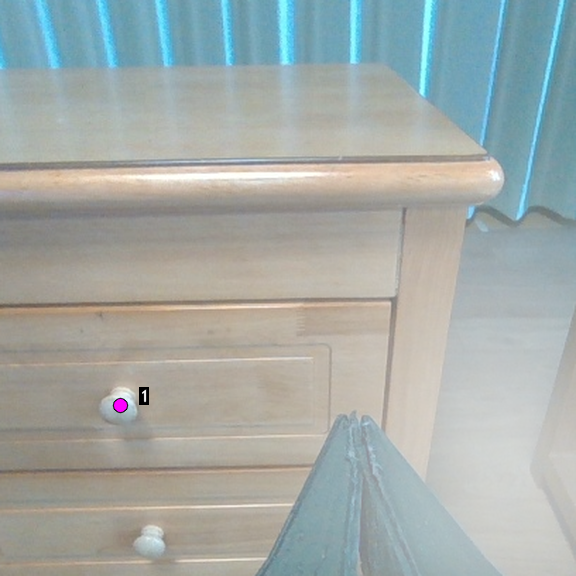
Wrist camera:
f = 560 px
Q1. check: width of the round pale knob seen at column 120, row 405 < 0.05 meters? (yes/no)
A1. Yes

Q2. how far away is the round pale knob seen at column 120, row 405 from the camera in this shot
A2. Approximately 0.378 meters

